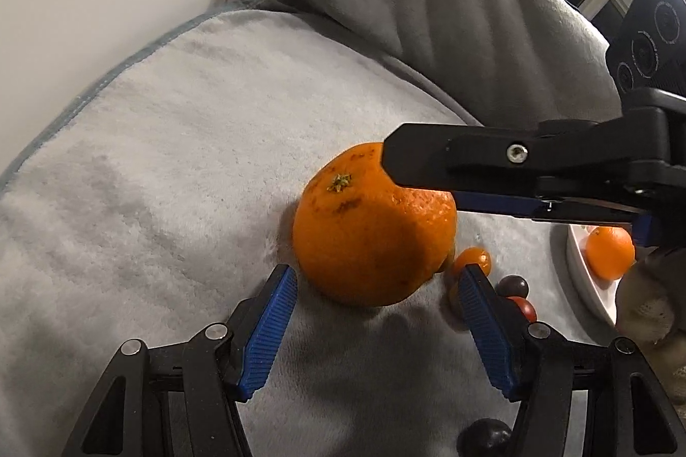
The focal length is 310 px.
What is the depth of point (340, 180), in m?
0.12
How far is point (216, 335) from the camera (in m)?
0.07
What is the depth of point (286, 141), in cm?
18.2
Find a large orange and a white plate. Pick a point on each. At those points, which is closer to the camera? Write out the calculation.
Large orange: at (371, 239), depth ≈ 10.8 cm
White plate: at (597, 301), depth ≈ 22.3 cm
Depths: 10.8 < 22.3
Closer: large orange
